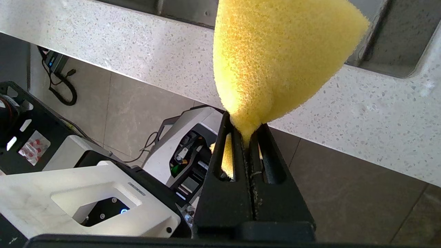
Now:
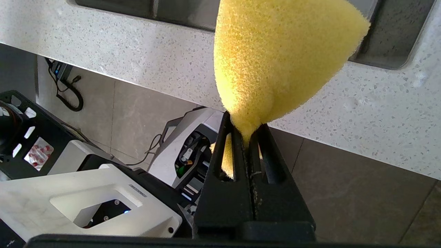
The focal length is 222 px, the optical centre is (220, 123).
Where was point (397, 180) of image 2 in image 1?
[388, 186]
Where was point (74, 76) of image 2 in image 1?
[69, 70]
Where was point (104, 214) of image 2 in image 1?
[100, 211]
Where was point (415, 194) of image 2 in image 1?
[404, 200]
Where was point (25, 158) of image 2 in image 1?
[19, 152]
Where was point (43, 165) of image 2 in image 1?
[38, 160]
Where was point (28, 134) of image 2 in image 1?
[23, 127]
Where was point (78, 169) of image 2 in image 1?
[75, 165]
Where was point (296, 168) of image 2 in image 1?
[290, 171]
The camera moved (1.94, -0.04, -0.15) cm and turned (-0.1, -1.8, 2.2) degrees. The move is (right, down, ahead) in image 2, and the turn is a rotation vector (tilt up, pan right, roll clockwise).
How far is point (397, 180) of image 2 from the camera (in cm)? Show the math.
Match in image 1: (388, 186)
Lens distortion: small
Without the rotation = (388, 186) rotated by (0.1, 1.8, -2.2) degrees = (402, 180)
Shift in x = 402 - 397 = 5 px, too small to triangulate
Estimated depth ~ 103.5 cm
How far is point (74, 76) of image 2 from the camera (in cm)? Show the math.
Match in image 1: (69, 70)
Lens distortion: small
Without the rotation = (69, 70) rotated by (0.1, 1.8, -2.2) degrees = (77, 76)
Shift in x = 77 - 74 = 3 px, too small to triangulate
Estimated depth ~ 162.3 cm
